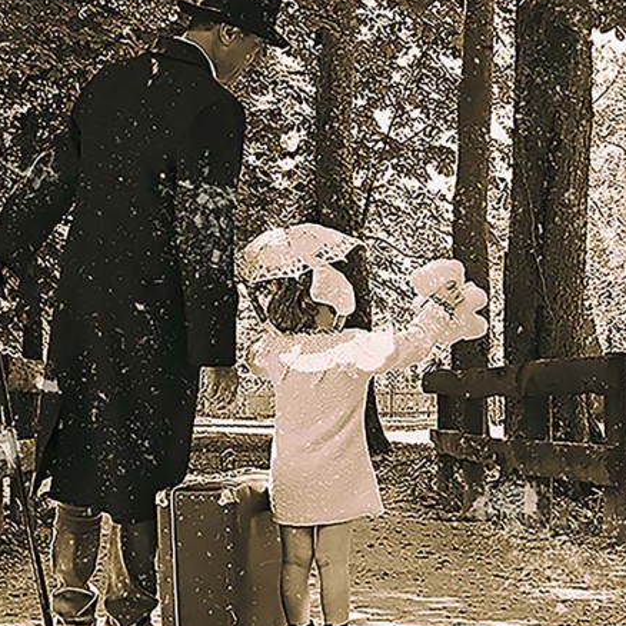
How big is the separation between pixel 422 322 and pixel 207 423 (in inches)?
1180

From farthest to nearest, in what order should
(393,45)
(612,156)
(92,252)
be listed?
1. (612,156)
2. (393,45)
3. (92,252)

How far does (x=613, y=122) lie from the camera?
35.7 meters

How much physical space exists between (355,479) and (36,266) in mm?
11039

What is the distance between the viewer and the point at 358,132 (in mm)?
22309

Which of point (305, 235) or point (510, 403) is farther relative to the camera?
point (510, 403)

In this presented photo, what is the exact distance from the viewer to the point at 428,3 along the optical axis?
365 inches

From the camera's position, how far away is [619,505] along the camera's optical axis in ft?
29.1

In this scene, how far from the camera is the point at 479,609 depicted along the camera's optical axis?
272 inches

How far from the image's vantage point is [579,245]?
10.8 metres

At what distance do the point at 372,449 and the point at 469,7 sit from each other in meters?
5.01

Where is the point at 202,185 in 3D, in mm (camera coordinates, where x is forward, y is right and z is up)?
(5318, -367, 424)

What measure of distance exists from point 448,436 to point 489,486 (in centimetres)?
80

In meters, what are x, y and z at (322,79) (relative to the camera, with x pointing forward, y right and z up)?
(17.66, 0.10, 2.57)

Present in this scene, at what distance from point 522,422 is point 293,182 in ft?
32.7

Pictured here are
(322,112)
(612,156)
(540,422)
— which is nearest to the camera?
(540,422)

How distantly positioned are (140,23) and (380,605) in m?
6.21

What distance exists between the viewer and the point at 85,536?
5.62 meters

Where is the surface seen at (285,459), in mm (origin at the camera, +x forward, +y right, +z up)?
(5476, -95, -501)

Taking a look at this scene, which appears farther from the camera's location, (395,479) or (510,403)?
(395,479)

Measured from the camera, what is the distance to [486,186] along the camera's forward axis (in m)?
15.6

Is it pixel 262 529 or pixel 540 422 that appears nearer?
pixel 262 529

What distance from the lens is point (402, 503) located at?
1173cm
